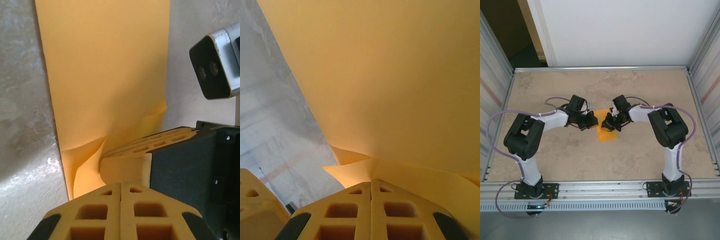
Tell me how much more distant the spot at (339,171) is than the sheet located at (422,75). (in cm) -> 6.3 cm.
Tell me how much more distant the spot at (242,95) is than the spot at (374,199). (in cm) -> 16.8 cm.
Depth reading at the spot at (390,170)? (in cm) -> 7.6 cm or so.
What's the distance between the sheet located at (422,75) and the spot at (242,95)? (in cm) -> I get 24.9 cm.
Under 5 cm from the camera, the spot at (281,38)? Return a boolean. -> False
